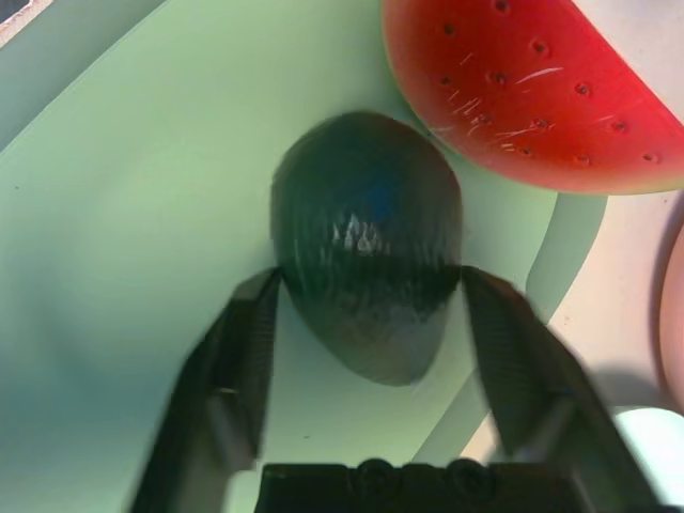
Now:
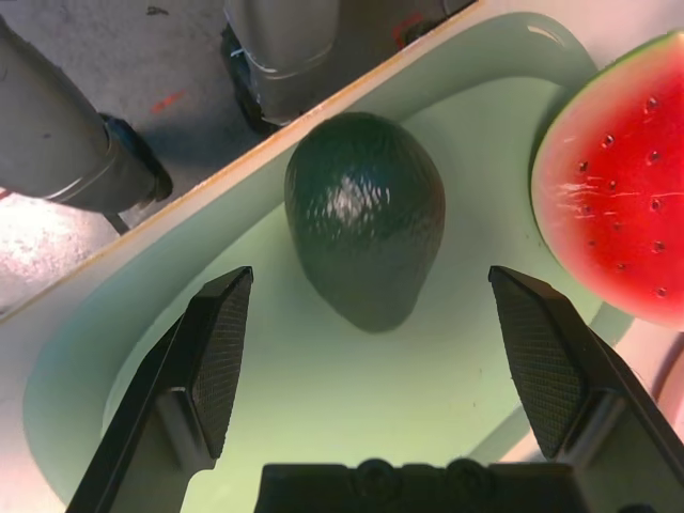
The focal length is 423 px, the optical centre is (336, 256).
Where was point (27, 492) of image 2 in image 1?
out of view
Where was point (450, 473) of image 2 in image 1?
on the gripper
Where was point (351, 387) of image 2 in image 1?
hidden
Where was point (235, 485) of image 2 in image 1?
out of view
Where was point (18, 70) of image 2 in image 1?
out of view
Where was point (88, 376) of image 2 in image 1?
out of view
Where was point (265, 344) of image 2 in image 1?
[82, 342]
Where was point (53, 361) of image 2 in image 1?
out of view
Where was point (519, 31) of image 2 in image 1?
out of view
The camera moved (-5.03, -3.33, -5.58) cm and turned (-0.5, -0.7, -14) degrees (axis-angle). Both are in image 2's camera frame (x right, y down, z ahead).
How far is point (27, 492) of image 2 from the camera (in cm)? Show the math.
In image 1: out of view, so can't triangulate
Depth ≈ 17.3 cm
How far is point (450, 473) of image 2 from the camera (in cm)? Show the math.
In image 1: it moves with the camera, so can't triangulate
Depth ≈ 6.0 cm
